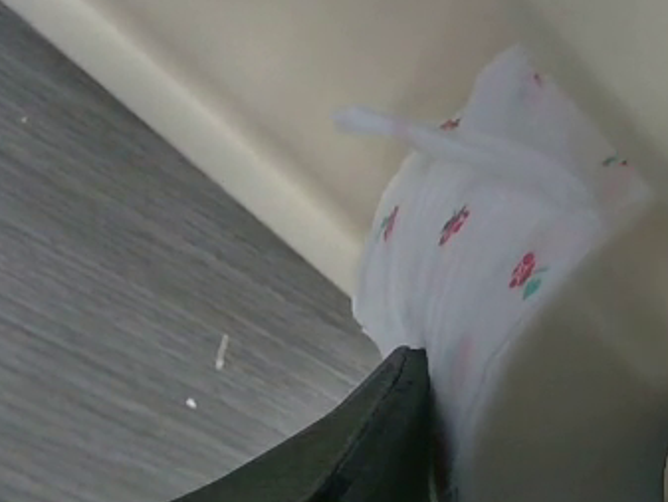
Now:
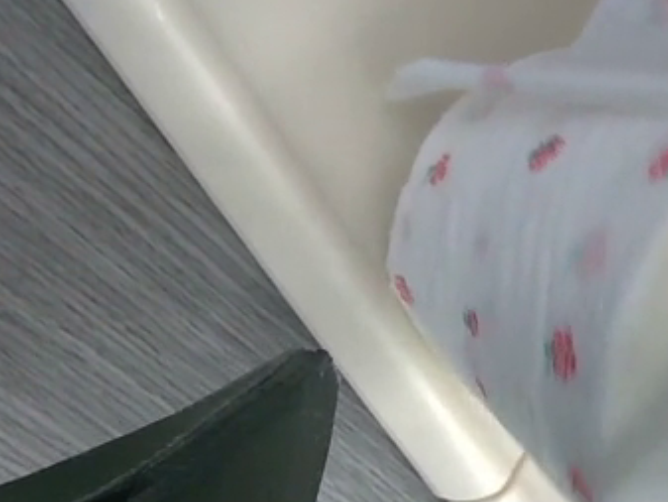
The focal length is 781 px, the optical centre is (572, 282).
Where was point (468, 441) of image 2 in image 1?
hidden
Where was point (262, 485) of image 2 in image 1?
on the gripper
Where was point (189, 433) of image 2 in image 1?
on the gripper
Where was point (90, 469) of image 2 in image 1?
on the gripper
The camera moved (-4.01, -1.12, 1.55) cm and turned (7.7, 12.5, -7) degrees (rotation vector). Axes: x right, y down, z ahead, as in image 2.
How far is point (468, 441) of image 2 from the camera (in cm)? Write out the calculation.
Same point in image 1: hidden, so can't triangulate
Depth: about 23.9 cm
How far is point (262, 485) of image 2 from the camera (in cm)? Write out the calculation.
Same point in image 1: it moves with the camera, so can't triangulate
Depth: about 11.5 cm
